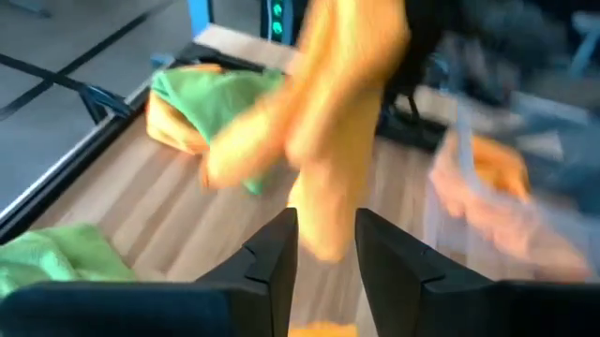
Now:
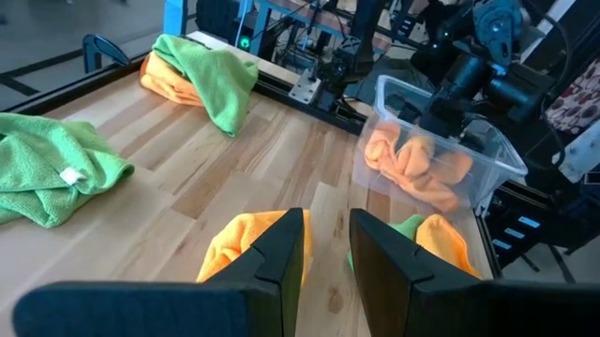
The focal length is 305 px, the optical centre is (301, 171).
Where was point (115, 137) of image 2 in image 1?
[120, 231]
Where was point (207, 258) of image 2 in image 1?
out of view
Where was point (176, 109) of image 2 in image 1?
[191, 162]
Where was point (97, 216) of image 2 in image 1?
out of view
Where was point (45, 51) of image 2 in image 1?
[91, 40]
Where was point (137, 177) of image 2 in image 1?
hidden
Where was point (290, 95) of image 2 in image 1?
hidden
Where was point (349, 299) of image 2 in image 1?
out of view
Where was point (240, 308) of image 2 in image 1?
on the gripper
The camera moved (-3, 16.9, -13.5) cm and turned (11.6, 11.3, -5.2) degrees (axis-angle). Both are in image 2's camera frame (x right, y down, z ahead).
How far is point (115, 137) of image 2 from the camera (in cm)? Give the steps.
Match in image 1: (120, 231)
Lens distortion: small
With the camera's turn undone = (120, 231) rotated by (-11.6, -11.3, 5.2) degrees = (1, 291)
Parallax in y = 291 - 137 = 154 px
Pixels from centre = 291 - 171 = 120 px
Depth = (focal length * move down - pixels from centre * move ahead) / parallax = (305 * 16.9 - 120 * (-13.5)) / 154 = (5154.5 - (-1620)) / 154 = 6774.5 / 154 = 44.0 cm
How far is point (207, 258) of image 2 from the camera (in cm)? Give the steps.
Match in image 1: out of view, so can't triangulate
Depth: about 33.5 cm
